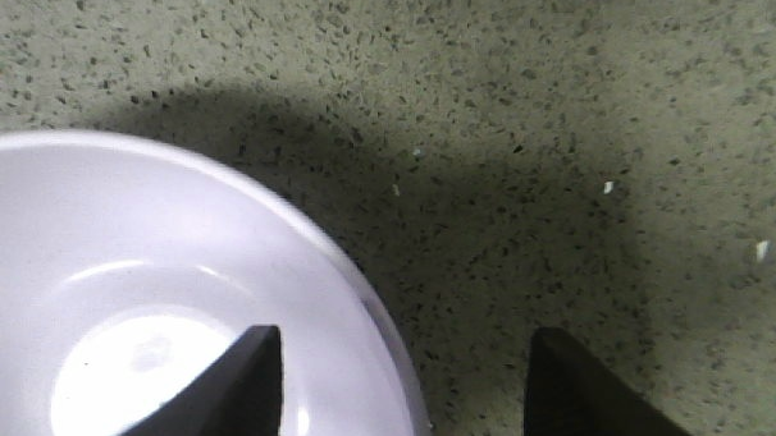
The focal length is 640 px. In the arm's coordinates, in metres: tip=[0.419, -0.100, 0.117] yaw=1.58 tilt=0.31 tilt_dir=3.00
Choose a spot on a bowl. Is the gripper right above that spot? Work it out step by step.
Bowl: pixel (141, 312)
Going straight down, the gripper lands at: (409, 372)
Gap right in the image ≈ -0.066 m
Gap up in the image ≈ 0.001 m
Image right, in the arm's axes = (cos(yaw), sin(yaw)) = (cos(1.58), sin(1.58)) = (-0.009, 1.000)
Image up, in the arm's axes = (-sin(yaw), cos(yaw)) = (-1.000, -0.009)
Move = gap right × image right + gap up × image up = -0.066 × (-0.009, 1.000) + 0.001 × (-1.000, -0.009) = (0.000, -0.066) m
New position = tip + move = (0.419, -0.100) + (0.000, -0.066) = (0.419, -0.166) m
Distance to move = √(0.000² + (-0.066)²) = 0.066 m
Lined up (within 0.02 m)? 0.066 ≥ 0.02, so no
